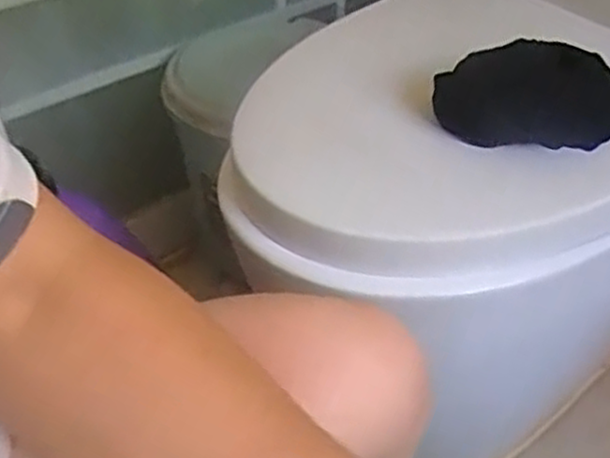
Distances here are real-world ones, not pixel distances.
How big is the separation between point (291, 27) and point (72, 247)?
78.7 cm

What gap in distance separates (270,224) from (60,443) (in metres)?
0.267

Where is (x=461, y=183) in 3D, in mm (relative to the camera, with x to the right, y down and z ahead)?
(119, -34, 534)

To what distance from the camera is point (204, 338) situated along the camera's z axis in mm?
303

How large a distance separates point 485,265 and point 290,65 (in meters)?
0.274

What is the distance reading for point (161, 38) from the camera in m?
0.978

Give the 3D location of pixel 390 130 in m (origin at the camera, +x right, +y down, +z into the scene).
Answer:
(0.073, -0.079, 0.595)

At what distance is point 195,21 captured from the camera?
1.011 metres

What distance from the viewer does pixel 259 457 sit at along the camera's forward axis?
267 mm

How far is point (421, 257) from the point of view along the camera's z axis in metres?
0.492

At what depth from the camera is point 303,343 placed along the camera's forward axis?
1.166 feet

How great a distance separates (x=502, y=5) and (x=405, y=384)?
60.1 centimetres

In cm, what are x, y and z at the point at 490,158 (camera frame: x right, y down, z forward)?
(14.7, -5.6, 55.7)

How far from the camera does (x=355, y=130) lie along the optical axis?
599 mm

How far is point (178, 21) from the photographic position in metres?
0.998

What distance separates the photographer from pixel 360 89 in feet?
2.084
